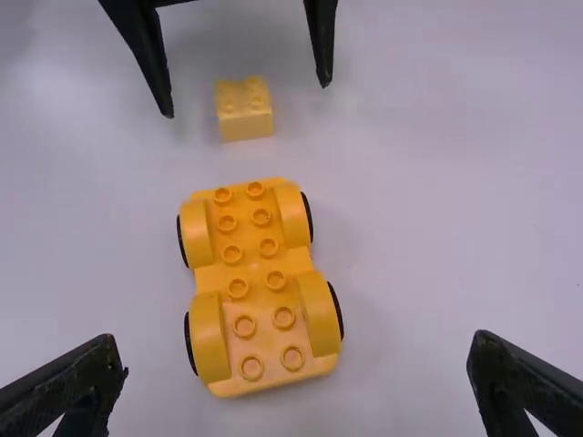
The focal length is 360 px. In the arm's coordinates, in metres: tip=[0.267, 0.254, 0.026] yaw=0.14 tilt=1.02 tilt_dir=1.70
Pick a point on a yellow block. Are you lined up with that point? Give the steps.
Yellow block: pixel (264, 319)
Going straight down, the gripper lands at: (292, 381)
Gap right in the picture: about -0.011 m
Gap up in the picture: about 0.023 m
Picture right, in the arm's axes = (cos(yaw), sin(yaw)) = (cos(0.14), sin(0.14)) = (0.990, 0.140)
Picture up, in the arm's axes = (-sin(yaw), cos(yaw)) = (-0.140, 0.990)
Move = gap right * picture right + gap up * picture up = -0.011 * (0.990, 0.140) + 0.023 * (-0.140, 0.990) = (-0.014, 0.021) m
Goal = tip + move = (0.267, 0.254) + (-0.014, 0.021) = (0.253, 0.275) m
Distance to move = sqrt((-0.014)^2 + 0.021^2) = 0.025 m
Lined up (within 0.02 m)? 0.025 >= 0.02, so no
